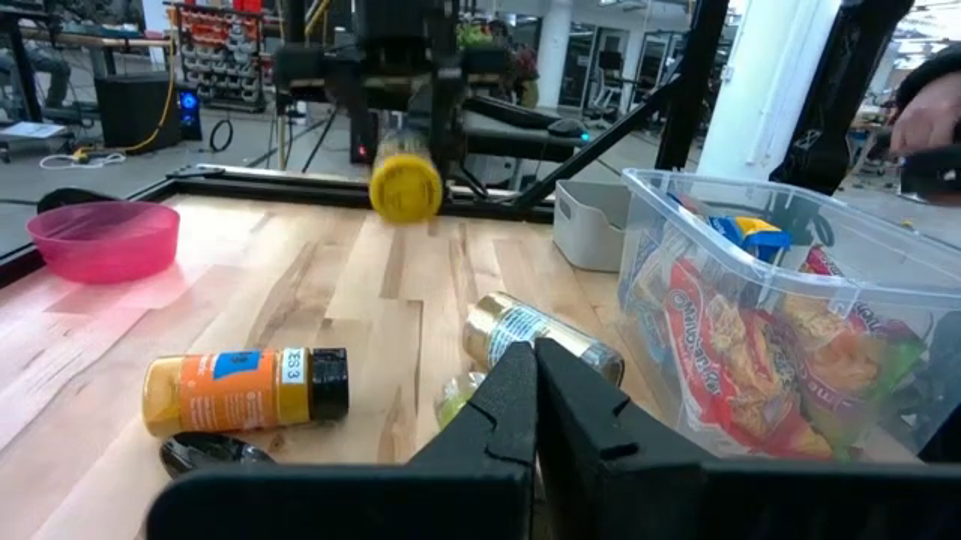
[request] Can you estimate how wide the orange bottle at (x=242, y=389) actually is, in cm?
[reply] Roughly 4.6 cm.
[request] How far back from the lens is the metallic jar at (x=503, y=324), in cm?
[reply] Roughly 36.0 cm.
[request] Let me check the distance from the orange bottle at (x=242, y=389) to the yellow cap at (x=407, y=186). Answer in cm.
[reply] Roughly 15.5 cm.
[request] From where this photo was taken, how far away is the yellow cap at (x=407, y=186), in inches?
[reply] Roughly 12.2 in.
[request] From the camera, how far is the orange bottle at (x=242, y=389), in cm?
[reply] Roughly 27.8 cm.
